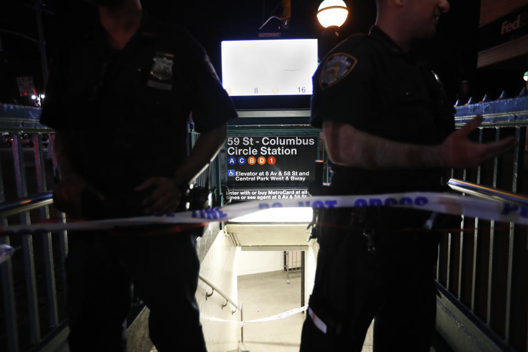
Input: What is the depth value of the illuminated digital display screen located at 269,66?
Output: 4.272 m
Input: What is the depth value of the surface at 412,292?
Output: 1.289 m
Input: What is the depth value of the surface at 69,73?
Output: 1.216 m
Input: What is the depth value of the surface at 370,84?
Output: 1.202 m
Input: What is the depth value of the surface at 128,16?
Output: 1.227 m
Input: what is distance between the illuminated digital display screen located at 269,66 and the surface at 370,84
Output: 3.235 m
